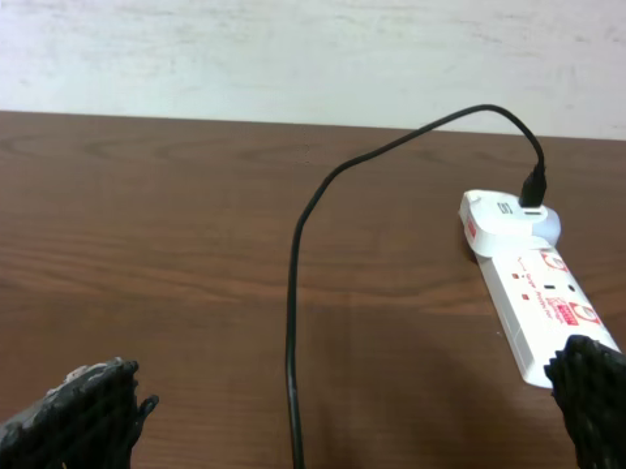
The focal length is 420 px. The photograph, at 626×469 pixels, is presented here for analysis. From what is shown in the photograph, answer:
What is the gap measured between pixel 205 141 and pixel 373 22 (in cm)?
25.9

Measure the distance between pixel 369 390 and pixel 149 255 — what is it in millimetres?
219

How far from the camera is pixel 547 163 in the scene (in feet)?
1.673

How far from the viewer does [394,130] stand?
0.585 m

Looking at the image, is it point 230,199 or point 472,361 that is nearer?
point 472,361

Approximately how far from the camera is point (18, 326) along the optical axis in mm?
307

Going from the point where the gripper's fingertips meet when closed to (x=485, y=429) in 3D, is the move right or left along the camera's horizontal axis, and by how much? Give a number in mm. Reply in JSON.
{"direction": "right", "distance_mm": 96}

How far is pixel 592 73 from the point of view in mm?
524

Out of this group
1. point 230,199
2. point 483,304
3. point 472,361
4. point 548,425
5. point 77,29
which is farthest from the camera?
point 77,29

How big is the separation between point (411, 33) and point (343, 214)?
0.879 feet

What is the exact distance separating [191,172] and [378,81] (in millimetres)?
271

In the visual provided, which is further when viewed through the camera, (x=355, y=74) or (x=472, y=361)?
(x=355, y=74)

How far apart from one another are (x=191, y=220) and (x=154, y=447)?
0.219 m

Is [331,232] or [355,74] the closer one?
[331,232]

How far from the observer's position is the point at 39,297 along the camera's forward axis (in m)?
0.329

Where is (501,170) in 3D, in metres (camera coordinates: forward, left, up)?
(0.492, -0.224, 0.077)

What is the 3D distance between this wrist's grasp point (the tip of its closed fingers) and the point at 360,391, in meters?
0.180

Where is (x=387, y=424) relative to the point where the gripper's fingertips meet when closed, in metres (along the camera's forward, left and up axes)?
(0.148, -0.040, -0.076)

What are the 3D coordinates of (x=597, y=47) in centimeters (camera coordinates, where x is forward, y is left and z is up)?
(50.6, -35.6, 23.4)

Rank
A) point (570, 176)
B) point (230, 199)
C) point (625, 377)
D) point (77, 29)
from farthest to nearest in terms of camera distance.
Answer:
point (77, 29) → point (570, 176) → point (230, 199) → point (625, 377)

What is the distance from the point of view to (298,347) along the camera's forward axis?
0.290 metres

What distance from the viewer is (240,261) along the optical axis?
363mm

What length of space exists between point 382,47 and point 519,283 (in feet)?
1.203

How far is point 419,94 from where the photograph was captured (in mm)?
561

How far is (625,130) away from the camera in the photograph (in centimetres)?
56.2

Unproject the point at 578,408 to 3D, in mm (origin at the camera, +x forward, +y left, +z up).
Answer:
(85, -55, -36)

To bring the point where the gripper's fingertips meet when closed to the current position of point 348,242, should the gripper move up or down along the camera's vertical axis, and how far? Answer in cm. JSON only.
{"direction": "up", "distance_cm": 2.7}
